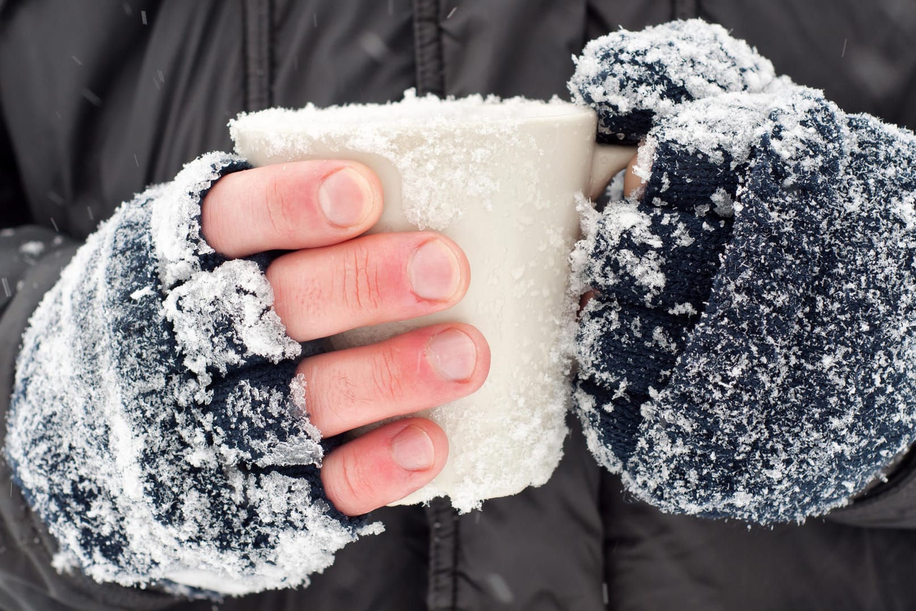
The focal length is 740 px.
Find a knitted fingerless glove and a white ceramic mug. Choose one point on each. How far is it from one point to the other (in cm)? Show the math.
Knitted fingerless glove: at (171, 413), depth ≈ 19.4 cm
White ceramic mug: at (501, 242), depth ≈ 17.7 cm
Difference in the image plane ≈ 9.7 cm
Depth difference = 19.4 − 17.7 = 1.7 cm
Distance = √(difference in the image plane² + depth difference²) = √(9.7² + 1.7²) = 9.8 cm
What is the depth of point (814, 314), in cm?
17.2
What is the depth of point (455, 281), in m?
0.171
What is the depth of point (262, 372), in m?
0.186
